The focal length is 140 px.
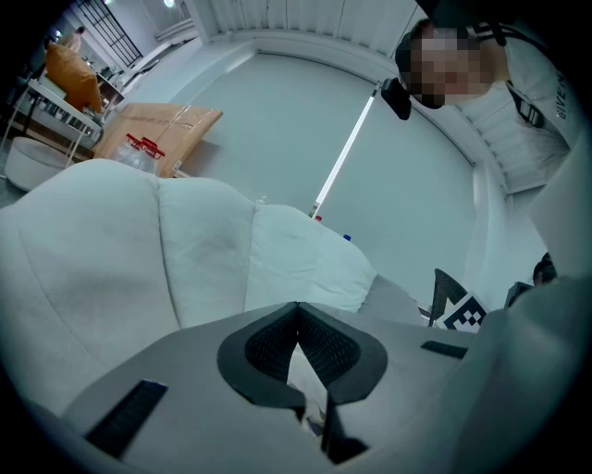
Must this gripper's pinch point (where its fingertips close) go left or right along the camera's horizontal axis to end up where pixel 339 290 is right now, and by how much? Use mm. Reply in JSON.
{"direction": "right", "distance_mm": 114}

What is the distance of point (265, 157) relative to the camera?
38.65 inches

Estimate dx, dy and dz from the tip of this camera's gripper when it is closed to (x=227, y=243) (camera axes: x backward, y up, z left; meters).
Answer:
(-0.156, 0.036, 0.148)

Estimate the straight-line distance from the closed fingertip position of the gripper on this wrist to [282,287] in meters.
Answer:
0.232

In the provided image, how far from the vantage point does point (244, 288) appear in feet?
0.955

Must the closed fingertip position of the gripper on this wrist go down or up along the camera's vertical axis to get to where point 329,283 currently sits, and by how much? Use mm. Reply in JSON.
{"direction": "down", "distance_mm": 82}

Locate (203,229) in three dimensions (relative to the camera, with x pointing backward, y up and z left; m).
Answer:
(-0.229, 0.012, 0.169)

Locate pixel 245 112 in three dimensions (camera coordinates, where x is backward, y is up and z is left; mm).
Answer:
(-1011, 1151, 471)

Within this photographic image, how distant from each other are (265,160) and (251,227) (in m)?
0.840

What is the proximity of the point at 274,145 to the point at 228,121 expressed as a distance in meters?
0.564

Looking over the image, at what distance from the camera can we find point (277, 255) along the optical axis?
0.350m

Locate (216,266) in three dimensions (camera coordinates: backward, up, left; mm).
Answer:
(-237, -57, 147)

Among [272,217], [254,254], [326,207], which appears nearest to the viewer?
[254,254]

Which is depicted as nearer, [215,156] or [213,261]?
[213,261]

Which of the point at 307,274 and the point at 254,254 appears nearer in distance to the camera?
the point at 254,254

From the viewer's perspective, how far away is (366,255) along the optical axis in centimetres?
95.5

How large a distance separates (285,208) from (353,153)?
94.9 centimetres

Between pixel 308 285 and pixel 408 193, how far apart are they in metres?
1.256

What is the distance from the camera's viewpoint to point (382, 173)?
1.006m

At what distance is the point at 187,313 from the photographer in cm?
17.2

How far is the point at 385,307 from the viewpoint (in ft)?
1.102

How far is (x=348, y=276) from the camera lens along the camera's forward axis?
0.391m

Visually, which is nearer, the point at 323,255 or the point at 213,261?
the point at 213,261

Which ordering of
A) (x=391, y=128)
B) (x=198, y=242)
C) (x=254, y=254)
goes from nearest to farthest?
(x=198, y=242) < (x=254, y=254) < (x=391, y=128)

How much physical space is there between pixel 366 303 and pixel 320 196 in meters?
0.773

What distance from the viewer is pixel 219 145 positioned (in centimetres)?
97.9

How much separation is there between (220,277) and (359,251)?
47.1cm
